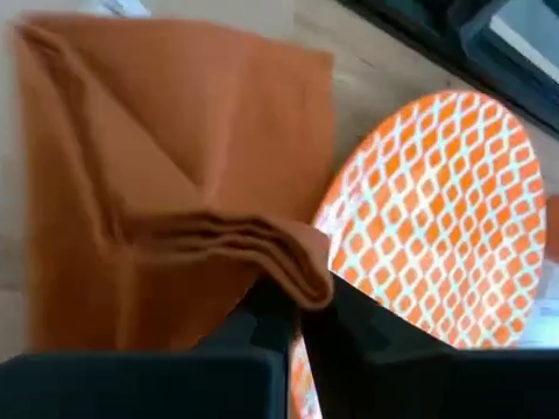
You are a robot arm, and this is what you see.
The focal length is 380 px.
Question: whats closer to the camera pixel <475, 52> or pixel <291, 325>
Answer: pixel <291, 325>

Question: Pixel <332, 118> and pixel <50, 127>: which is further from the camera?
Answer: pixel <332, 118>

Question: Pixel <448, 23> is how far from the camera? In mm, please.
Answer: 177 millimeters

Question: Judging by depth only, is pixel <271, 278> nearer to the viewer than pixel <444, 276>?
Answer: yes

